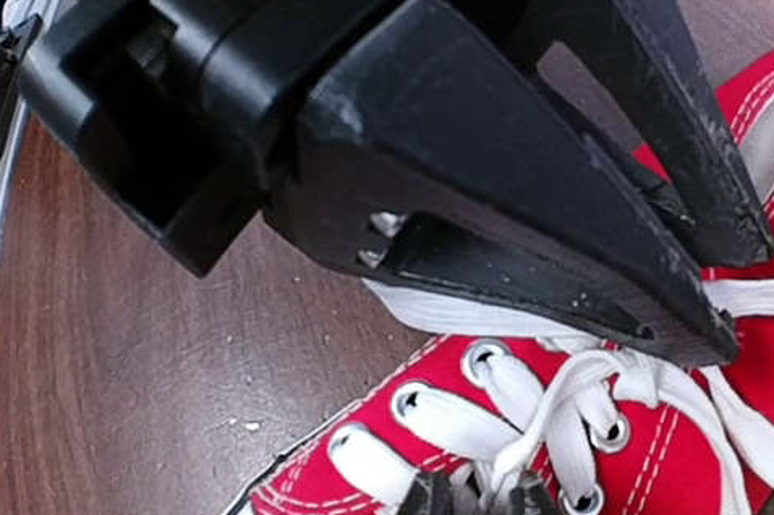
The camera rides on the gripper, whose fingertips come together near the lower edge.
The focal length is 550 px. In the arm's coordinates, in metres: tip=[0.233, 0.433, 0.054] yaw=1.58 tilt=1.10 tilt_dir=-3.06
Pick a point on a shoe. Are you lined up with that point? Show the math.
Shoe: pixel (624, 433)
Spot straight below the gripper: (477, 493)
Error right in the picture ≈ 0.029 m
Error up in the picture ≈ 0.012 m
Picture right, in the arm's axes = (cos(yaw), sin(yaw)) = (cos(1.58), sin(1.58)) = (-0.009, 1.000)
Picture up, in the arm's axes = (-sin(yaw), cos(yaw)) = (-1.000, -0.009)
Move = error right · picture right + error up · picture up = 0.029 · (-0.009, 1.000) + 0.012 · (-1.000, -0.009) = (-0.012, 0.029) m
Target = tip + move = (0.233, 0.433) + (-0.012, 0.029) = (0.221, 0.462) m
Length of the move = √((-0.012)² + 0.029²) = 0.031 m
Lined up (within 0.02 m)? 0.031 ≥ 0.02, so no
